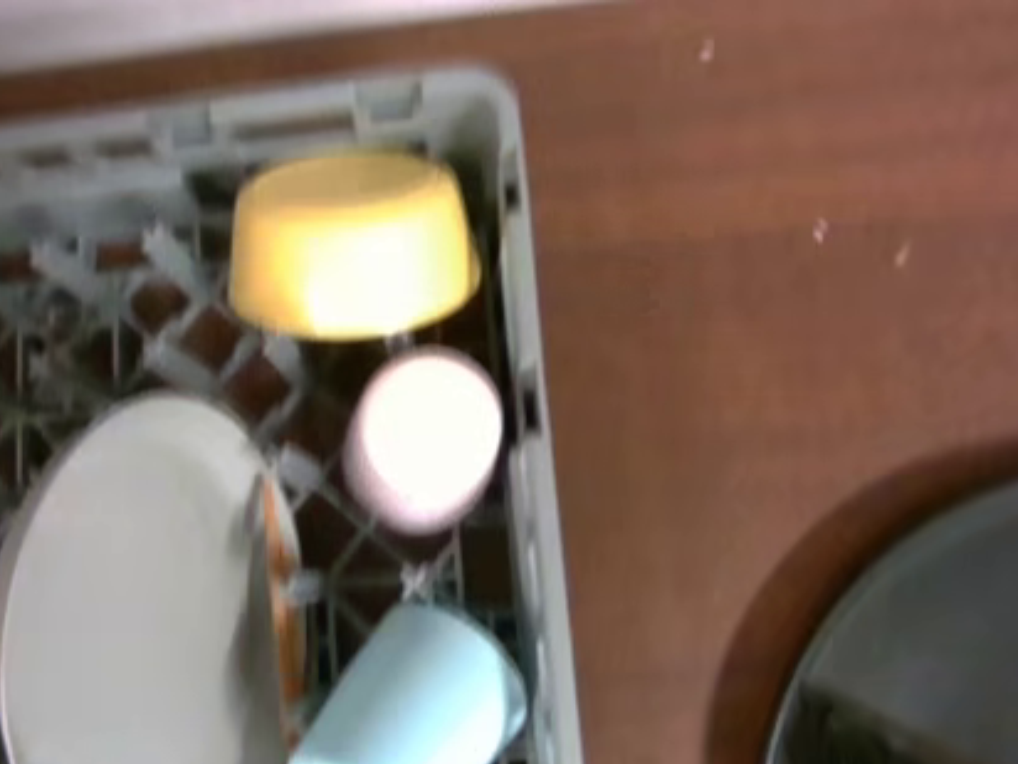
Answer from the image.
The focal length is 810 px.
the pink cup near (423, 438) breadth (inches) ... 2.4
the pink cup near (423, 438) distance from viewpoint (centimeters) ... 31.6
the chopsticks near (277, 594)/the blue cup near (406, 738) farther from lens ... chopsticks
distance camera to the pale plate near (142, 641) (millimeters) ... 309
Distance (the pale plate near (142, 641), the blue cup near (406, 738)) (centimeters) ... 10.8
